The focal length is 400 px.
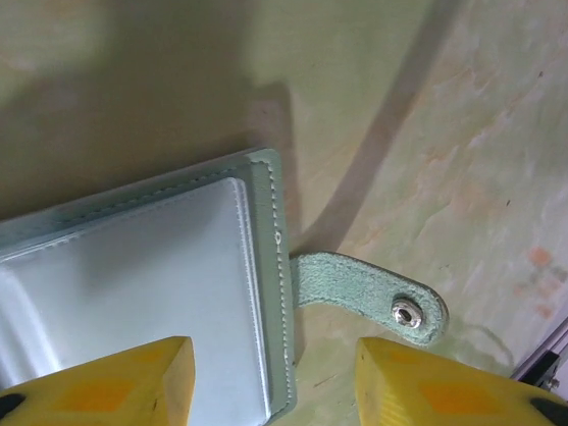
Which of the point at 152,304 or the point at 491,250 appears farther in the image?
the point at 491,250

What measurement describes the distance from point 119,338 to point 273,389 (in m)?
0.064

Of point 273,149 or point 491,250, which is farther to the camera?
point 491,250

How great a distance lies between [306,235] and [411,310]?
0.041 metres

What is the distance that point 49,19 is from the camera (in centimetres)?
7.4

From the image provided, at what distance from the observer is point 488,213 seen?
0.226 metres

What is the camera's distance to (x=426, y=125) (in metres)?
0.162

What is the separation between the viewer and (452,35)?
0.503 feet

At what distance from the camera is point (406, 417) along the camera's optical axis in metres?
0.065

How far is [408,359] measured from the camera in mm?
79

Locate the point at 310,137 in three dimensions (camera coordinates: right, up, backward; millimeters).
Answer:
(8, 24, -125)

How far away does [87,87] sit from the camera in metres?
0.081

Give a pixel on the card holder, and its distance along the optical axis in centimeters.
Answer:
[148,269], 9.4 centimeters

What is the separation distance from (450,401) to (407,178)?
0.350 feet

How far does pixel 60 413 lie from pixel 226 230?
0.056m

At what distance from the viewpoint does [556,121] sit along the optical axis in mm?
246

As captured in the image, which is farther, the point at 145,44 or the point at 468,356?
the point at 468,356

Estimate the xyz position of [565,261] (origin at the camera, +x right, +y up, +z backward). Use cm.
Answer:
(24.8, -4.3, -36.0)
